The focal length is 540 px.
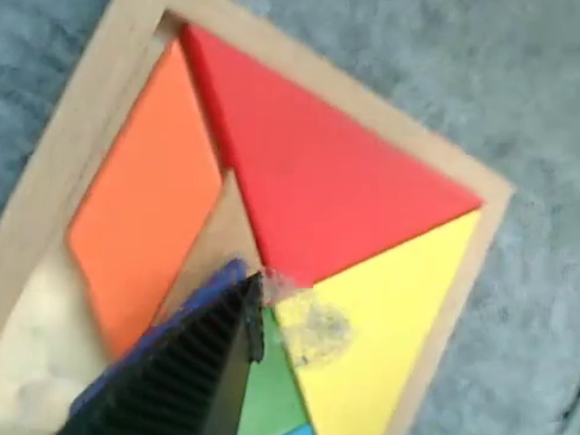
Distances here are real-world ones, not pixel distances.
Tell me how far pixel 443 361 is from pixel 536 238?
0.052m

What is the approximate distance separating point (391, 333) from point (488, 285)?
0.045 metres

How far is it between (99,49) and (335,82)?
0.181 ft

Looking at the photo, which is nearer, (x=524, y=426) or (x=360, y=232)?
(x=360, y=232)

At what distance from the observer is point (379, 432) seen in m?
0.150

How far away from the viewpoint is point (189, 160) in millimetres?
121

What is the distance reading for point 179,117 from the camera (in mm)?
119

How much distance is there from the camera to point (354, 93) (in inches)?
5.33

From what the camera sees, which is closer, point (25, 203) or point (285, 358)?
point (25, 203)

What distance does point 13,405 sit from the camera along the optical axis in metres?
0.118

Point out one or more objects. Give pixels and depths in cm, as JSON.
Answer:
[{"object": "red triangle", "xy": [318, 176], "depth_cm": 13.3}, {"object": "square wooden tray", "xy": [45, 202], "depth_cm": 11.1}, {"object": "orange parallelogram", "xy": [145, 202], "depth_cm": 11.8}, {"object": "yellow triangle", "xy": [390, 330], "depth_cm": 14.7}]

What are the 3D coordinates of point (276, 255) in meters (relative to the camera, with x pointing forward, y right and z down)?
(0.130, -0.003, 0.009)

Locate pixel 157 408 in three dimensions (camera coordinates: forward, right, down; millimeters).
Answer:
(88, -21, 31)

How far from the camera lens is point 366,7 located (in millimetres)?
146

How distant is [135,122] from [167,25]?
23 mm

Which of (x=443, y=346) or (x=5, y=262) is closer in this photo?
(x=5, y=262)

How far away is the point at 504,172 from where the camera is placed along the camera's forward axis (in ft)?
0.560

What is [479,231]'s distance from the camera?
157 mm
